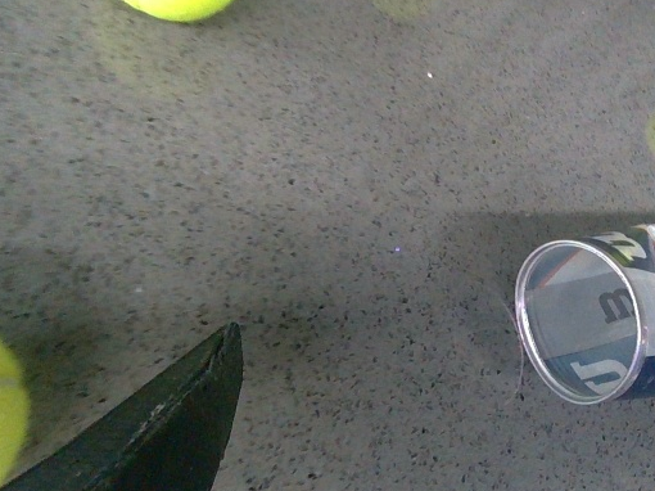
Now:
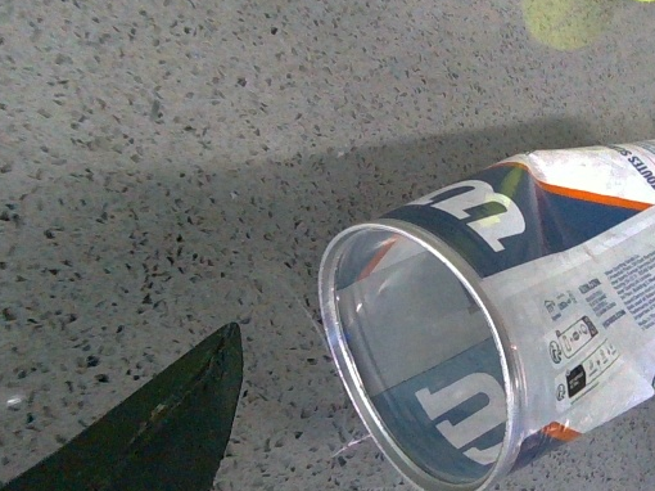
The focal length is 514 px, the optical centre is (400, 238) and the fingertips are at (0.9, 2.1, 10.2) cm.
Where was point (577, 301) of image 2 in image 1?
out of view
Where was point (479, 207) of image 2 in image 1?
[619, 241]
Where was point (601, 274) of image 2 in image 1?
out of view
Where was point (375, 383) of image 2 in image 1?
[544, 353]
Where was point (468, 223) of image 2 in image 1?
[614, 250]
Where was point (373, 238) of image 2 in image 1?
[555, 255]
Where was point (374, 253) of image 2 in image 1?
[550, 272]
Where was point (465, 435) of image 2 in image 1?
[604, 389]
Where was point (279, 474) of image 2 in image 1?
[487, 391]
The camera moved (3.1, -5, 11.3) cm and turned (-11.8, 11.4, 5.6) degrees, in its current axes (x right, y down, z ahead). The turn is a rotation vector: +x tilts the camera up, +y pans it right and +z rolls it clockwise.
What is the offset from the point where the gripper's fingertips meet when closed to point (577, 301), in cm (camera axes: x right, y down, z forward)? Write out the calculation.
Same point in image 1: out of view, so can't triangulate
Depth ~ 14.6 cm
Right of the camera = (x - centre x) * depth / focal length = (577 - 400) * 14.6 / 514 = 5.0 cm
Down from the camera = (y - centre y) * depth / focal length = (301 - 238) * 14.6 / 514 = 1.8 cm
From the fingertips = (right, down, depth) - fingertips = (5.0, 1.8, 14.6) - (0.9, 2.1, 10.2) = (4.1, -0.3, 4.4) cm
If I closed now, would that point be between the fingertips? no
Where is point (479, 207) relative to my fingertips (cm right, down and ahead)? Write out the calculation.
Same point in image 1: (619, 241)
Lens distortion: small
With the camera's turn undone = (619, 241) rotated by (11.8, -11.4, -5.6) degrees = (504, 121)
Shift in y = 121 - 207 = -86 px
Pixels from centre = 121 - 238 = -117 px
Depth = (focal length * move down - pixels from centre * move ahead) / shift = (514 * (-5) - (-117) * 11.3) / (-86) = (-2570 - (-1322.1)) / (-86) = -1247.9 / (-86) = 14.5 cm
Right of the camera = (x - centre x) * depth / focal length = (479 - 400) * 14.5 / 514 = 2.2 cm
Down from the camera = (y - centre y) * depth / focal length = (207 - 238) * 14.5 / 514 = -0.9 cm
From the fingertips = (right, down, depth) - fingertips = (2.2, -0.9, 14.5) - (0.9, 2.1, 10.2) = (1.3, -3.0, 4.3) cm
If I closed now, would that point be between the fingertips? no
